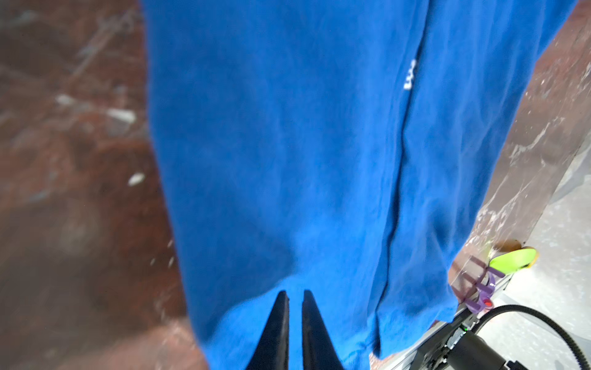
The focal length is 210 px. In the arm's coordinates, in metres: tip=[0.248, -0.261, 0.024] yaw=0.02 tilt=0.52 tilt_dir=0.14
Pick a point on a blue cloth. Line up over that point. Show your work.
Blue cloth: pixel (327, 149)
Where the gripper would land: (281, 285)
Error right in the image ~ 0.022 m
Error up in the image ~ 0.062 m
Image right, in the arm's axes = (cos(yaw), sin(yaw)) = (cos(0.02), sin(0.02)) = (1.000, 0.020)
Image up, in the arm's axes = (-sin(yaw), cos(yaw)) = (-0.020, 1.000)
Move = error right * image right + error up * image up = 0.022 * (1.000, 0.020) + 0.062 * (-0.020, 1.000) = (0.021, 0.062) m
New position = tip + move = (0.248, -0.261) + (0.021, 0.062) = (0.269, -0.199) m
Length of the move = sqrt(0.021**2 + 0.062**2) = 0.065 m
Lined up before the move (within 0.02 m)? 0.065 >= 0.02, so no
